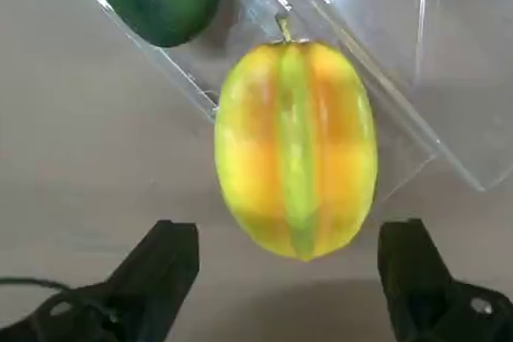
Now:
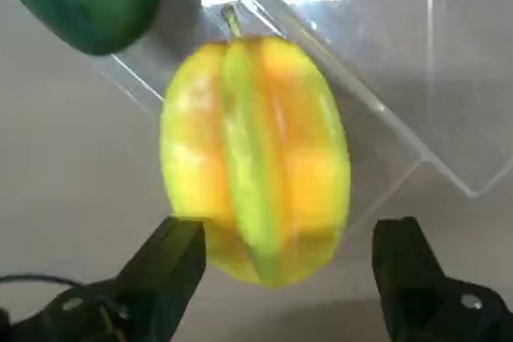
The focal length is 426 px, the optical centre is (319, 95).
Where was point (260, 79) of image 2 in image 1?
[311, 80]
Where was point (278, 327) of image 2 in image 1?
[286, 299]
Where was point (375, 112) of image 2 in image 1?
[391, 113]
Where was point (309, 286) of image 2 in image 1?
[317, 265]
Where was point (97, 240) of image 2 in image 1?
[125, 210]
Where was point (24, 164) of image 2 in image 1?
[64, 136]
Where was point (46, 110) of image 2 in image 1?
[89, 87]
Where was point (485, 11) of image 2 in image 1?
[496, 31]
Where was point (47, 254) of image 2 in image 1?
[78, 220]
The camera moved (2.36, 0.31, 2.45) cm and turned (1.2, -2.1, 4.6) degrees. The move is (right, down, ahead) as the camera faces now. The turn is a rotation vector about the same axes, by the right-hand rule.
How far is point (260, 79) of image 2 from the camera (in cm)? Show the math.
In image 1: (311, 80)
Lens distortion: small
Without the rotation = (311, 80) rotated by (-1.2, 2.1, -4.6) degrees = (326, 89)
Parallax in x = 326 − 260 = 66 px
Pixels from centre = 326 − 319 = 7 px
Depth = (focal length × move right − pixels from centre × move ahead) / parallax = (426 × 2.36 − 7 × 2.45) / 66 = (1005.36 − 17.15) / 66 = 988.21 / 66 = 15.0 cm
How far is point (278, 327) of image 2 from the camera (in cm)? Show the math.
In image 1: (286, 299)
Lens distortion: small
Without the rotation = (286, 299) rotated by (-1.2, 2.1, -4.6) degrees = (318, 311)
Parallax in x = 318 − 278 = 40 px
Pixels from centre = 318 − 319 = -1 px
Depth = (focal length × move right − pixels from centre × move ahead) / parallax = (426 × 2.36 − (-1) × 2.45) / 40 = (1005.36 − (-2.45)) / 40 = 1007.81 / 40 = 25.2 cm
